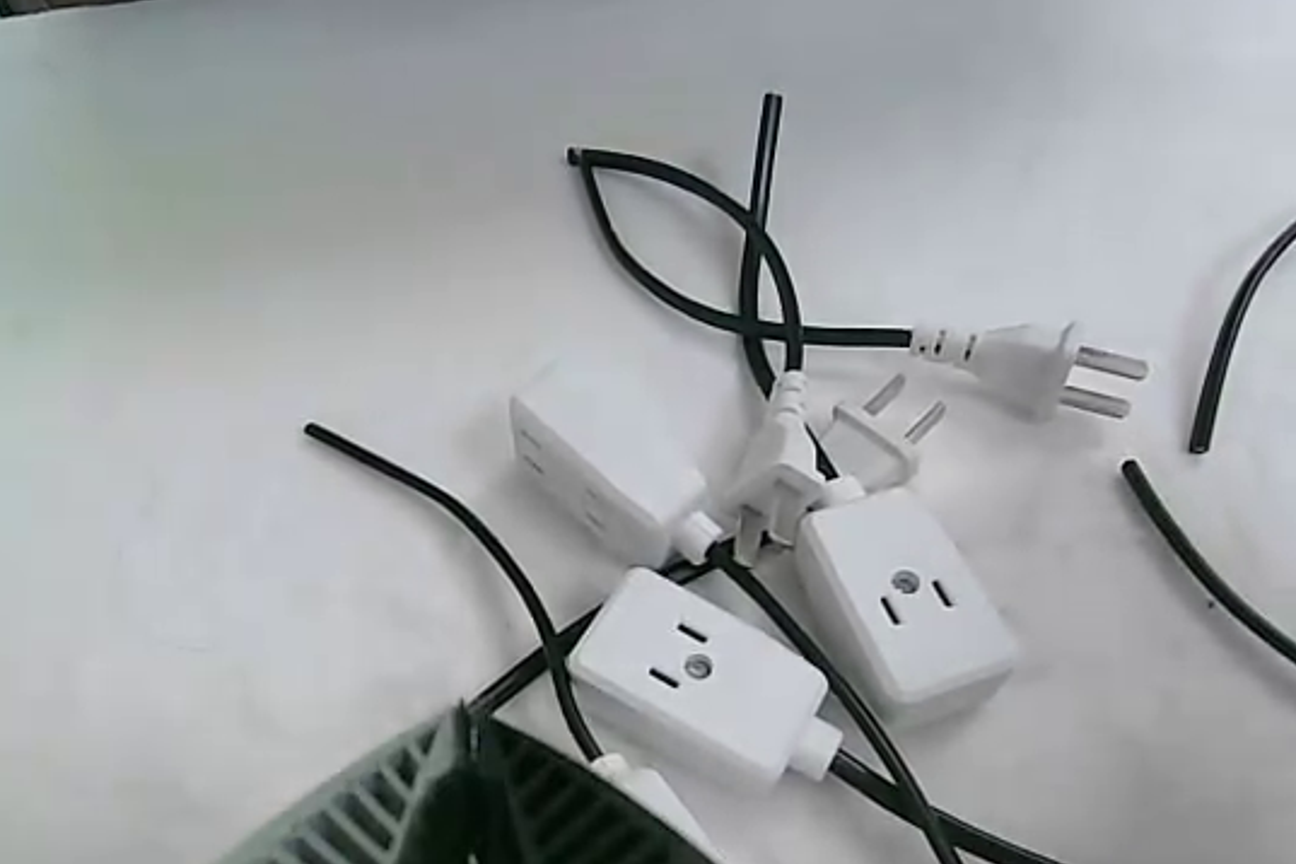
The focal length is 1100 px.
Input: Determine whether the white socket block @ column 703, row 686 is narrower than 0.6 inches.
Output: No.
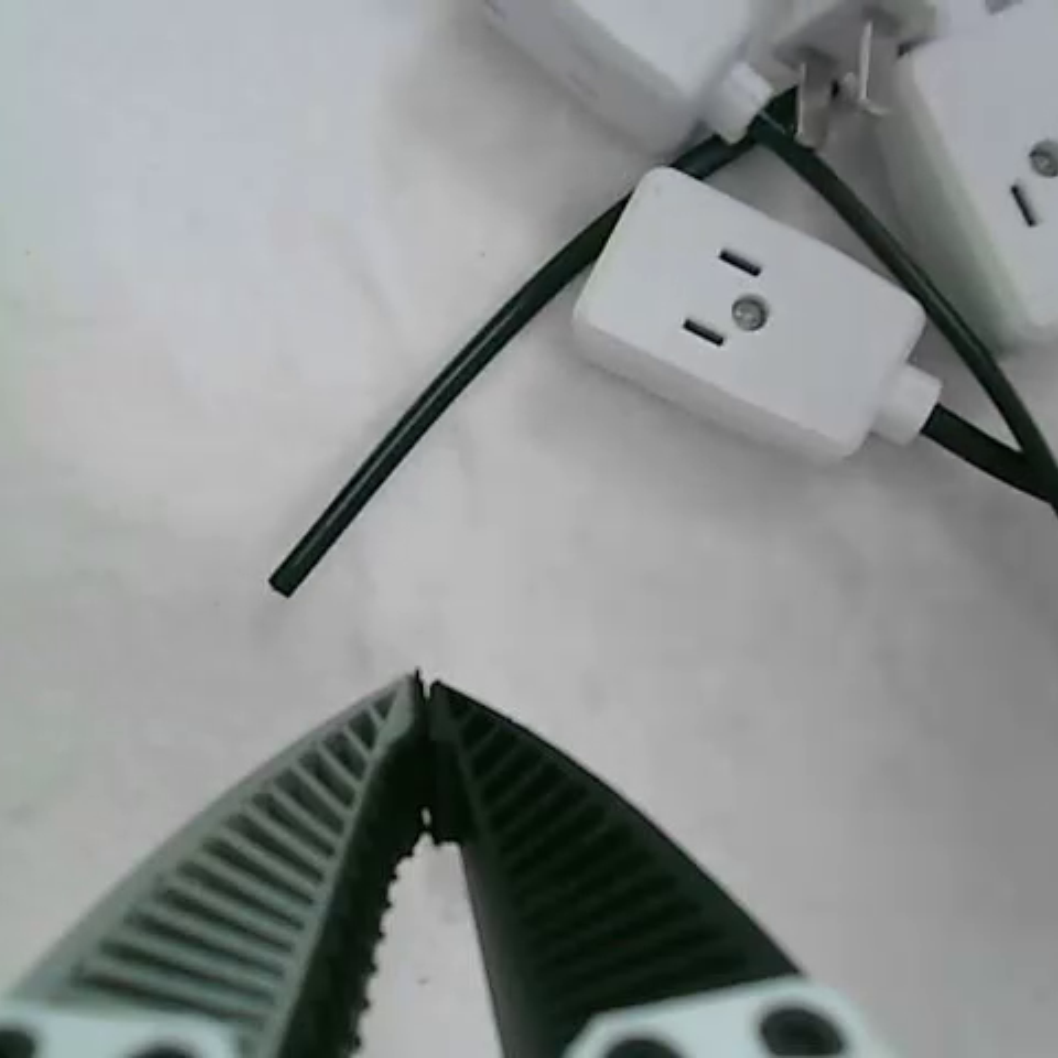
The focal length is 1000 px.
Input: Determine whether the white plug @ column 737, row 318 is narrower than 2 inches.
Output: Yes.
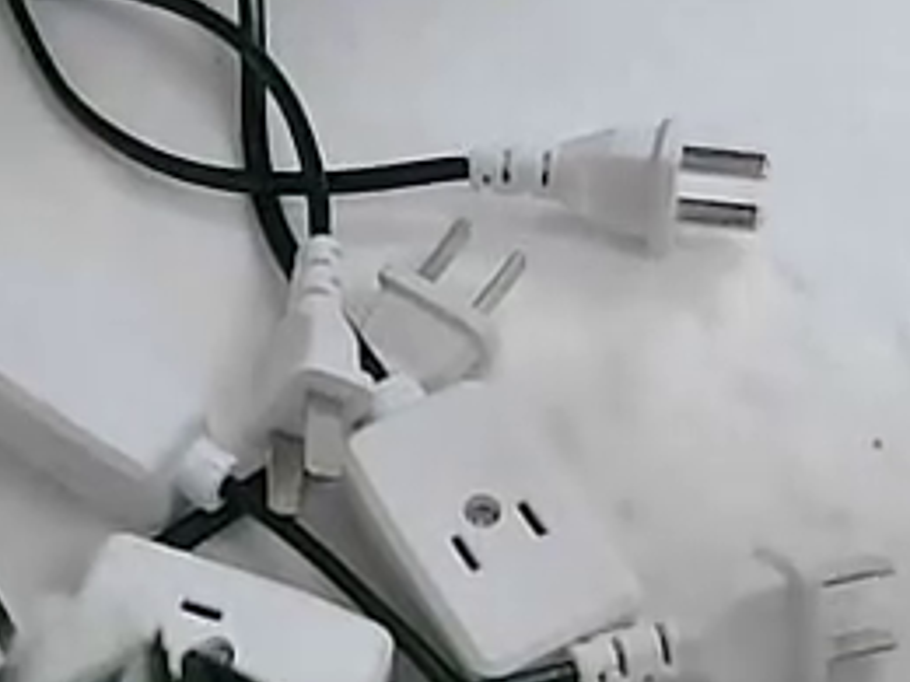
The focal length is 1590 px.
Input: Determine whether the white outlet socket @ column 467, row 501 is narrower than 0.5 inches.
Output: No.
